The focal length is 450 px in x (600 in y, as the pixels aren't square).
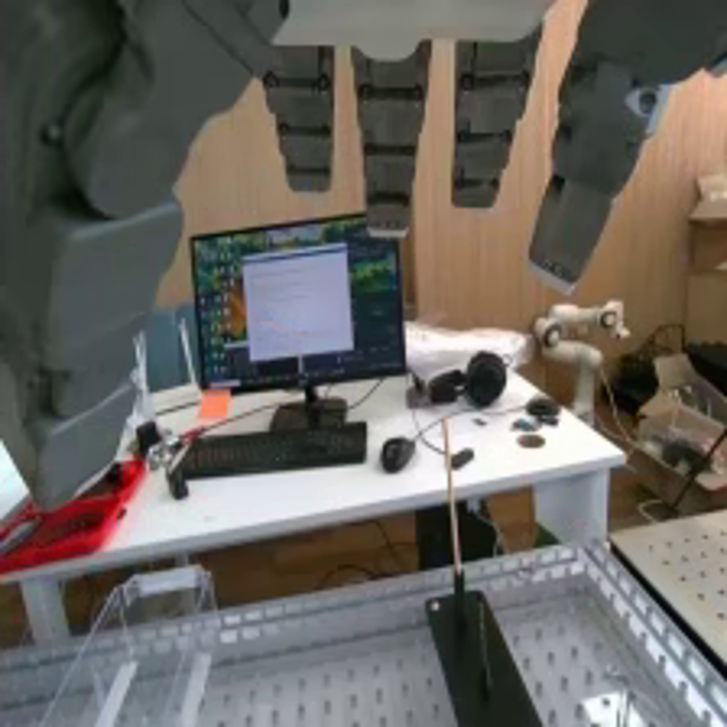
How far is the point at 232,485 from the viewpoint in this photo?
0.948 meters

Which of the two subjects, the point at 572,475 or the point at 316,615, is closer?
the point at 316,615

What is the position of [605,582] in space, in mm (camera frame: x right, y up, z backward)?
(272, -191, -506)

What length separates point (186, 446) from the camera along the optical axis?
112.0cm

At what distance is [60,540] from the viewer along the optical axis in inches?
31.43

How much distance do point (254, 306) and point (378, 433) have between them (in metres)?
0.400

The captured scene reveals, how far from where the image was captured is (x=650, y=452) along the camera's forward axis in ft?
7.016

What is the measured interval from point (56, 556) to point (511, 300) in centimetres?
245.7

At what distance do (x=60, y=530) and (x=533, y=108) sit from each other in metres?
2.688

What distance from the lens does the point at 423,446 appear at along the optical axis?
1004 millimetres

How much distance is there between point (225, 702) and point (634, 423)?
298.0 centimetres

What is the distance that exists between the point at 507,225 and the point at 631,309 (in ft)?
3.331

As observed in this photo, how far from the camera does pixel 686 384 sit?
95.42 inches

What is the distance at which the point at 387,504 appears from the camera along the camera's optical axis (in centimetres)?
84.2

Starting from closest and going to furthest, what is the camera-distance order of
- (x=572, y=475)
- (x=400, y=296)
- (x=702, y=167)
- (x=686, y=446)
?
(x=572, y=475) → (x=400, y=296) → (x=686, y=446) → (x=702, y=167)

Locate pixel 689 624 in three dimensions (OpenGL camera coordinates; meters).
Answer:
(0.328, -0.202, -0.450)

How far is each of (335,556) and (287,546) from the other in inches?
9.99

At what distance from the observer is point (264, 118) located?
2.491 metres

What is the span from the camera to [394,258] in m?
1.122

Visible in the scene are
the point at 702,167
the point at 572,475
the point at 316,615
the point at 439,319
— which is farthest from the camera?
the point at 702,167

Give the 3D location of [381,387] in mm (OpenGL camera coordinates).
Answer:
(39, -59, -1338)

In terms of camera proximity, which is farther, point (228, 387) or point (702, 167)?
point (702, 167)

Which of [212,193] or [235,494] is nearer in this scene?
[235,494]
